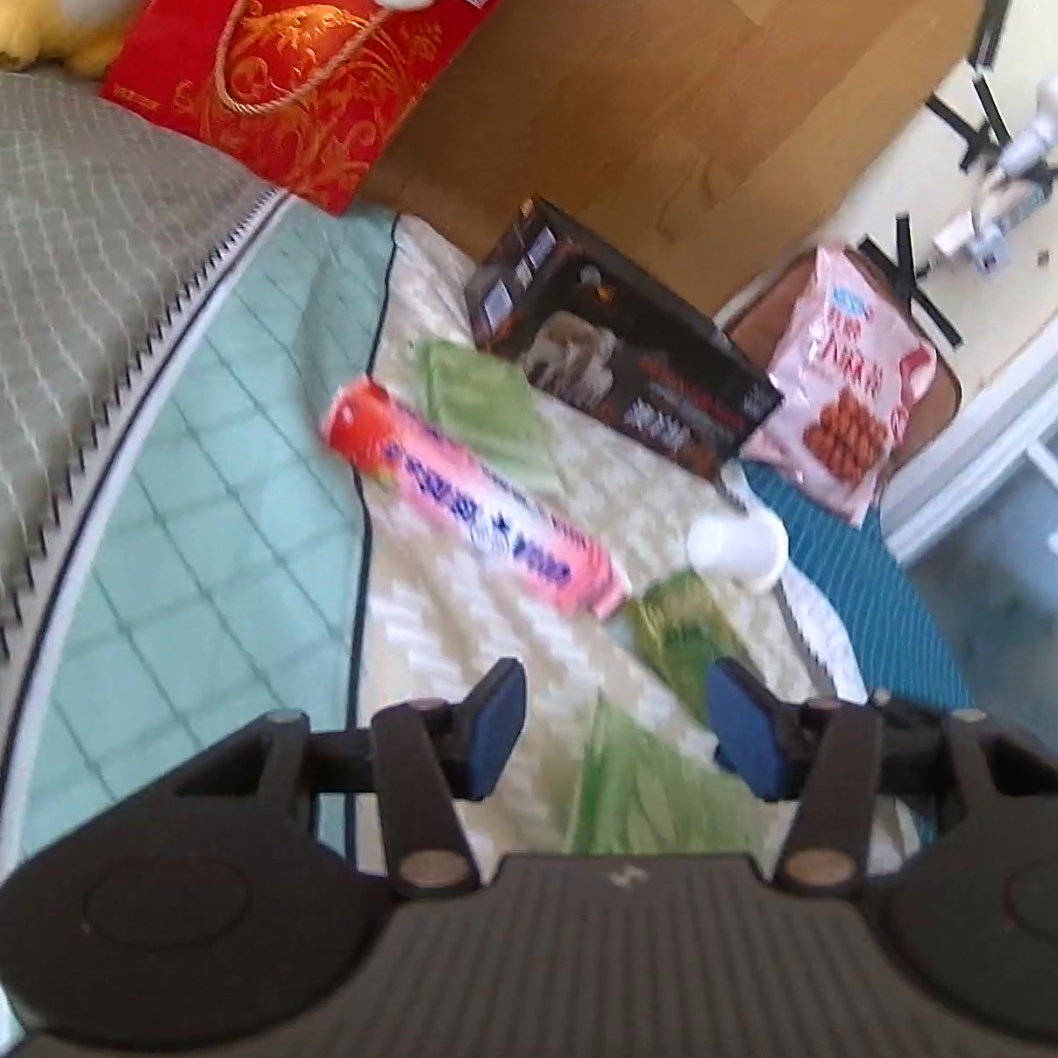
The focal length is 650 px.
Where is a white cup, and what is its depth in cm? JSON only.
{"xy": [738, 546], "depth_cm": 35.4}
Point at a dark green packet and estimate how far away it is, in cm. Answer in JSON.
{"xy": [681, 634], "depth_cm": 26.8}
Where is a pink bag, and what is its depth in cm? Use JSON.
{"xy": [852, 382], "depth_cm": 59.6}
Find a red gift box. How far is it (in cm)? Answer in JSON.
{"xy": [303, 67], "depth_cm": 28.9}
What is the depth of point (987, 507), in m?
0.771
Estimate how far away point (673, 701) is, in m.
0.252
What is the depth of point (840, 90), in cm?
47.2
